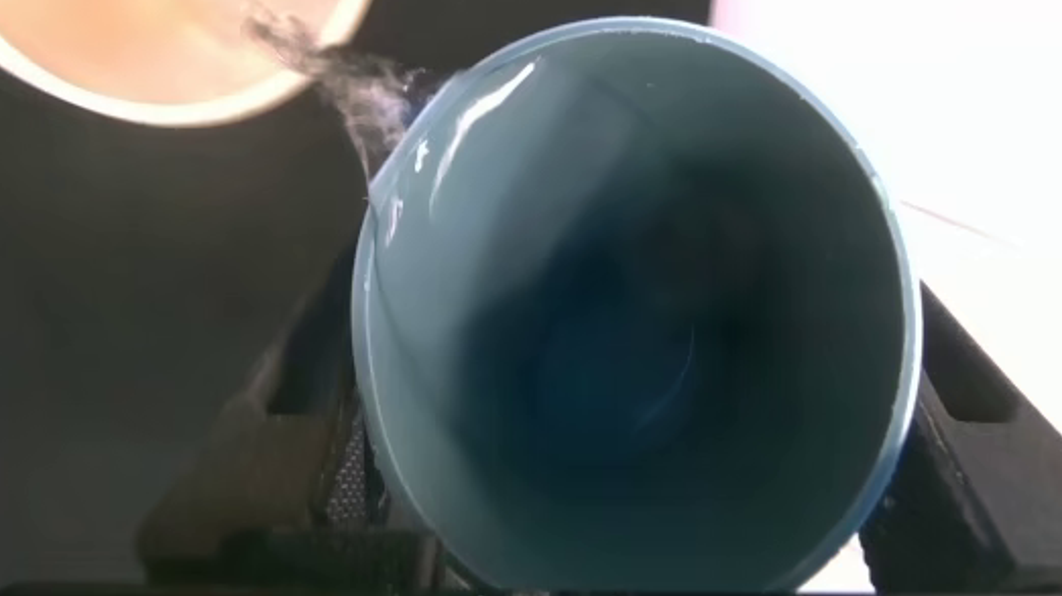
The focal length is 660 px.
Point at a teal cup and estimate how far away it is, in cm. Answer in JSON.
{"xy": [627, 180], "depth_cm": 11.6}
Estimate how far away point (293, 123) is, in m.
0.263
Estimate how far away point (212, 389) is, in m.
0.287
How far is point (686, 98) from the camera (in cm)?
9.5
